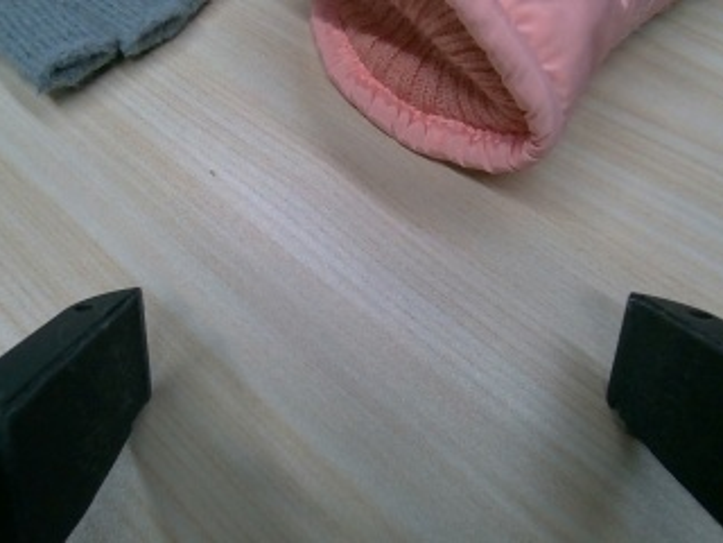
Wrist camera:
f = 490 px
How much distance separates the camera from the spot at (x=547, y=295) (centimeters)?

Close to 11.1 centimeters.

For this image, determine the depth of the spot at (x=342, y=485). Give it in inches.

3.6 inches, roughly.

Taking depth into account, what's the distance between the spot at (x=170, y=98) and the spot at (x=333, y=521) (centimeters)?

It comes to 11.4 centimeters.

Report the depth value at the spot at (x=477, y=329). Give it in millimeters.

Estimated at 107 millimeters.

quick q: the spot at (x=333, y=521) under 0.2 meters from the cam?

yes

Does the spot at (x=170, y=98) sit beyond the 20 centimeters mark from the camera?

no

